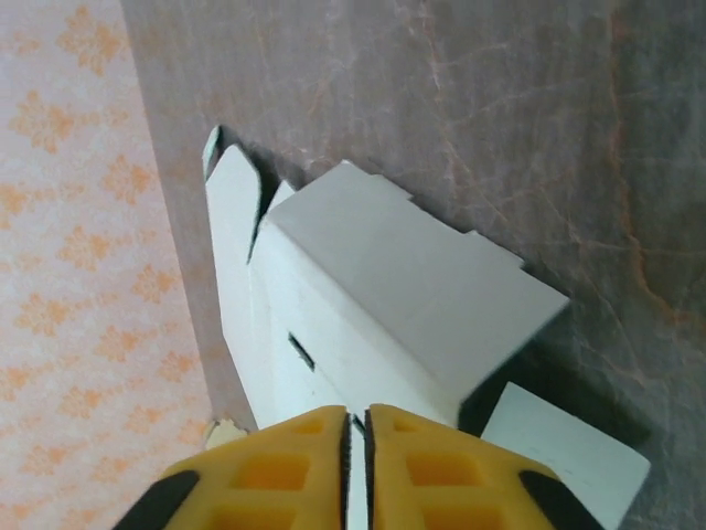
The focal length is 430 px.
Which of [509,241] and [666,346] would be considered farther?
[509,241]

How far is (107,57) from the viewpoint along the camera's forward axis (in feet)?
1.451

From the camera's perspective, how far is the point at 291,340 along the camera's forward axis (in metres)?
0.178

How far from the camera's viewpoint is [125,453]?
64.6cm

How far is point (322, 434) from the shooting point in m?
0.075

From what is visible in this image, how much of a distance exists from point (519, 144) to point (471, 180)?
19 millimetres

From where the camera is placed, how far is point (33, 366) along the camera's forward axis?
521 millimetres

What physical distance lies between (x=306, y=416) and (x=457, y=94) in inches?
3.64

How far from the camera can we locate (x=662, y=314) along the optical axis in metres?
0.091

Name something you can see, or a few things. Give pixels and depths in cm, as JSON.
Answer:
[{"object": "paper box", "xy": [408, 293], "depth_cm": 12.0}]

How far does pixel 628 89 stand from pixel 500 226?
45 millimetres

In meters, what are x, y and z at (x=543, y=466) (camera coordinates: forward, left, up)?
(0.065, -0.028, -0.031)

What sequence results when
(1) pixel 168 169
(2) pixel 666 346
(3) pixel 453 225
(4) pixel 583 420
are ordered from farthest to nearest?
(1) pixel 168 169
(3) pixel 453 225
(4) pixel 583 420
(2) pixel 666 346

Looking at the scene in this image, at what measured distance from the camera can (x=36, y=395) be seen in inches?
21.19

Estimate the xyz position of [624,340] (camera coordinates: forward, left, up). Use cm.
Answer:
(9.9, -6.2, -1.8)

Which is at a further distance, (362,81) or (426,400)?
(362,81)

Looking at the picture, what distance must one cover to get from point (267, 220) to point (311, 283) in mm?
35

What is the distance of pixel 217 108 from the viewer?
0.279 meters
